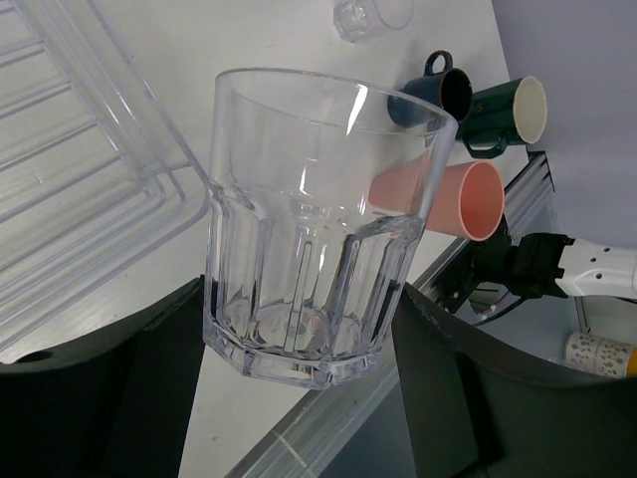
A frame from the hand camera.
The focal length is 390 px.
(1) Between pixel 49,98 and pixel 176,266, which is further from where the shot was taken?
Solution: pixel 176,266
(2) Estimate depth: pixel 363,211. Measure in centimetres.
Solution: 11.0 cm
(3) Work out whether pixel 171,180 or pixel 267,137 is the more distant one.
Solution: pixel 171,180
